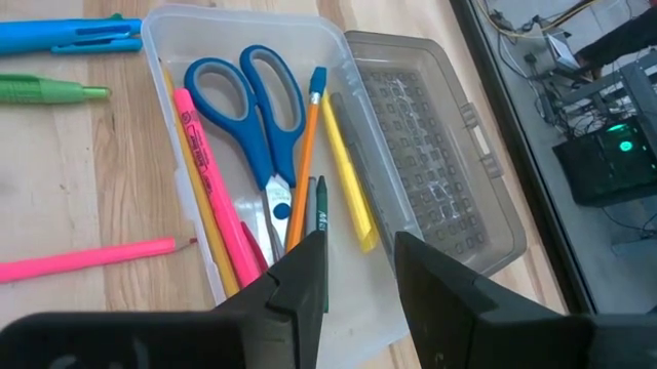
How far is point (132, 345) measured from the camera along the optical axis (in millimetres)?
36

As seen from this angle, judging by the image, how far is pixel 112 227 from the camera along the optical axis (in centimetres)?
16.8

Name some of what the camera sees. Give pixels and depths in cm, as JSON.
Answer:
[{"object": "orange pencil", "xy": [306, 154], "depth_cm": 22.1}, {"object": "pink highlighter", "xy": [210, 185], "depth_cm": 18.7}]

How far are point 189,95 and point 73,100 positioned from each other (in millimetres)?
57

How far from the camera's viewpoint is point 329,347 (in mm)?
199

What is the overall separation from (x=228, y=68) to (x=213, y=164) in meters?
0.068

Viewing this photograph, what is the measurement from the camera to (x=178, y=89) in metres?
0.192

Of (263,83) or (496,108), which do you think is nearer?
(263,83)

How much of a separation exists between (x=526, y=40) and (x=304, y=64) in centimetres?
320.1

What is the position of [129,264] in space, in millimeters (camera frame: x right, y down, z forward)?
(-100, 39, 166)

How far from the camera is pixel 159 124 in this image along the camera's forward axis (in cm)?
19.7

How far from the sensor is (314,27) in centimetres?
23.5

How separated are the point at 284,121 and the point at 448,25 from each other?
1.013 feet

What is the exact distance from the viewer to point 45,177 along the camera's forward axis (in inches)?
6.31

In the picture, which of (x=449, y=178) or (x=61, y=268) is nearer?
(x=61, y=268)

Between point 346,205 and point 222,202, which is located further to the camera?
point 346,205

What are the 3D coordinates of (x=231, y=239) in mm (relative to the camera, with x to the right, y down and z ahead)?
(-54, 29, 184)

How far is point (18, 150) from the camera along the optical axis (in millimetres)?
159
